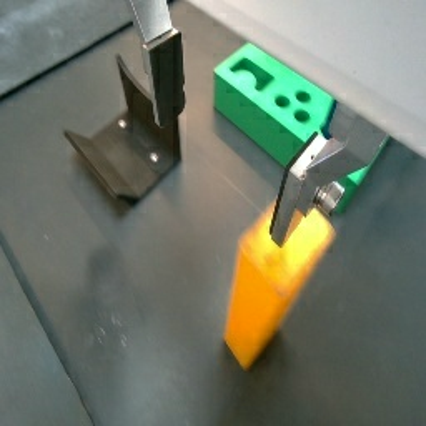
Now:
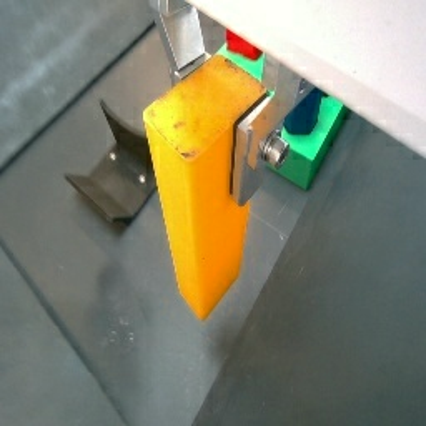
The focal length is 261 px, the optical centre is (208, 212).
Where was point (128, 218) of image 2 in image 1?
[134, 199]
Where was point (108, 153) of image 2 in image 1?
[117, 120]
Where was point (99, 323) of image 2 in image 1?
[84, 315]
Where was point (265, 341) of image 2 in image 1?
[294, 388]
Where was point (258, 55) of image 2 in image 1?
hidden
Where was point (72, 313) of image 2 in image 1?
[53, 296]
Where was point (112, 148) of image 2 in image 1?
[122, 115]
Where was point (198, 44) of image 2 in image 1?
moved
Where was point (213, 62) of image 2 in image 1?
moved
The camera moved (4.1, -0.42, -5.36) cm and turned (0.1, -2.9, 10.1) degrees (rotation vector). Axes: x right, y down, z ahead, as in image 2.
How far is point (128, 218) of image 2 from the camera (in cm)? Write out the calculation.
In image 1: (134, 199)
Lens distortion: small
Without the rotation = (134, 199) rotated by (-0.1, 2.9, -10.1) degrees = (147, 211)
Parallax in x = 147 - 128 = 19 px
Pixels from centre = 147 - 208 = -61 px
Depth = (focal length * move right - pixels from centre * move ahead) / parallax = (261 * 4.1 - (-61) * (-5.36)) / 19 = (1070.1 - 326.96) / 19 = 743.14 / 19 = 39.1 cm
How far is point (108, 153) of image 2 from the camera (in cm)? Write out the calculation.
In image 1: (117, 120)
Lens distortion: small, but non-square pixels can throw off triangulation
Depth by eye: about 46.2 cm
